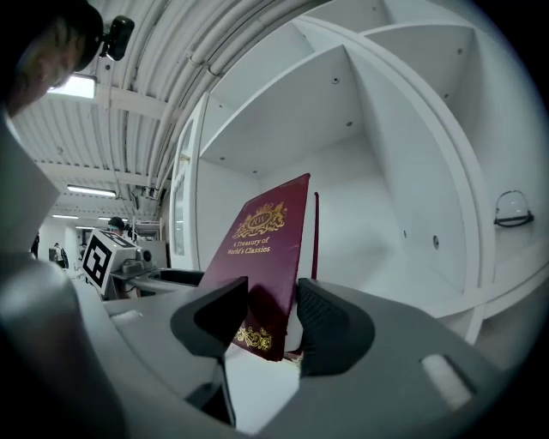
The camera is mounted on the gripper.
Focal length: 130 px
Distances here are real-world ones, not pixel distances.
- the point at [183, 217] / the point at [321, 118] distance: 40.1 cm
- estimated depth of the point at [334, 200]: 31.6 cm
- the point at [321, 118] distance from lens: 23.2 cm
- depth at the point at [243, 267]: 11.8 cm
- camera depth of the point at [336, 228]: 31.0 cm
